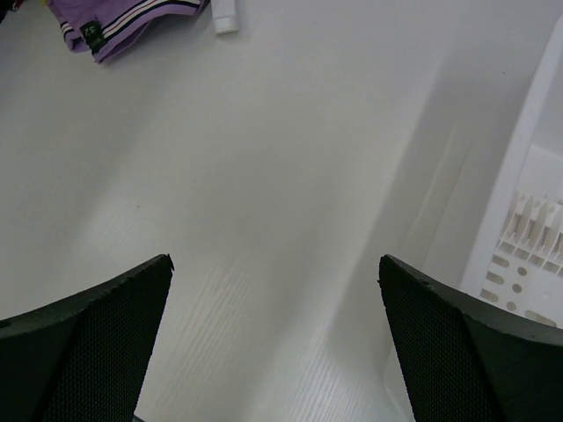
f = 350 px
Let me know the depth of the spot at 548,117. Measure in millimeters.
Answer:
Depth: 326 mm.
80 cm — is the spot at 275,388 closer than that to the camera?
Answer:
Yes.
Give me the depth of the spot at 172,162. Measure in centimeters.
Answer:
39.2 cm or so.
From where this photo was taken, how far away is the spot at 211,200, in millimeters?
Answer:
I'd estimate 380 mm.
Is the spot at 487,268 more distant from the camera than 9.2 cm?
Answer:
Yes.
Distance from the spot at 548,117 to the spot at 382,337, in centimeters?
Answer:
~26.6 cm
